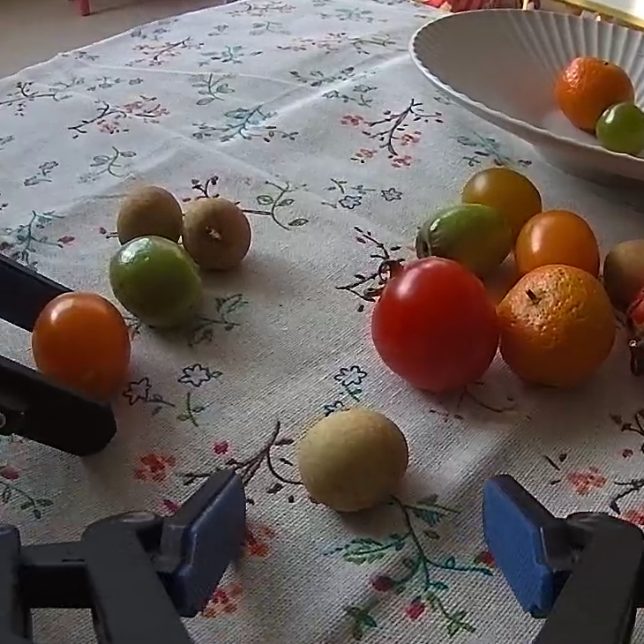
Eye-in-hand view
Operator: Would the tan round fruit at <350, 455> need a longer hook than the brown fruit at <149, 208> to pull it in to the camera?
Robot: No
Operator: The orange at <556, 316> would fall on which page of a book spread, right or left, if the image is printed as-is?
Robot: Right
Operator: To increase the gap between the brown fruit at <149, 208> and the orange at <556, 316> by moving only the brown fruit at <149, 208>, do I sweep it right or left in the image?
Robot: Left
Operator: Going straight to the tan round fruit at <350, 455> from the brown fruit at <149, 208>, does the wrist move toward the image's right or left side?
Robot: Right
